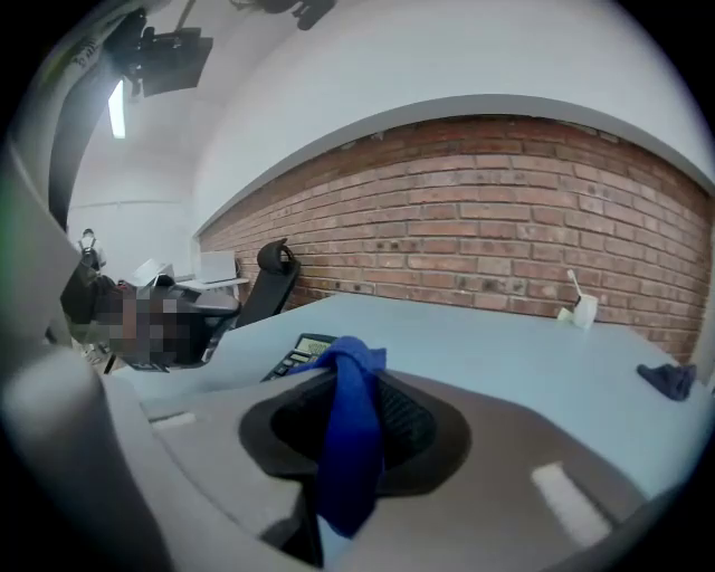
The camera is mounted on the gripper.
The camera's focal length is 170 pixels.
Input: Estimate how far from the lens the calculator at x=297, y=354 is. [centimeters]
Output: 24.2 cm
Input: Tell me the distance between the camera and the surface at x=335, y=194. [centimeters]
Output: 70.8 cm
Input: Depth of the surface at x=215, y=238 minus depth of the surface at x=489, y=317, in centimeters?
Output: 130.4 cm
Input: What distance is the surface at x=461, y=322 from the camera at, in centimeters?
Output: 41.9 cm
Input: Could you check if the surface at x=320, y=321 is closer to the camera than 80 cm?
Output: Yep
Input: How far back from the lens is the surface at x=388, y=384, in centimeters?
Output: 8.5 cm
Input: Is the surface at x=364, y=191 less than 100 cm out from the lens?
Output: Yep
Input: If I drew a straight line from the calculator at x=297, y=354 to the surface at x=320, y=321, how long would it be, in centimeters?
Output: 21.3 cm
